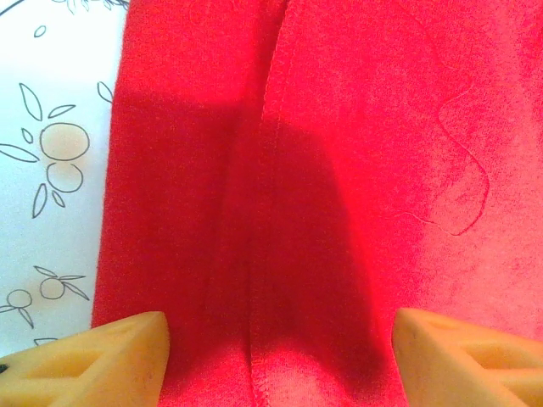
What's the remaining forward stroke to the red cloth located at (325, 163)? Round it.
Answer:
approximately 0.03 m
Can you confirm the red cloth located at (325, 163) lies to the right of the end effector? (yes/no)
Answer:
yes
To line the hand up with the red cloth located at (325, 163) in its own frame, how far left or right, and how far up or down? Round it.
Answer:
right by 0.01 m, up by 0.04 m
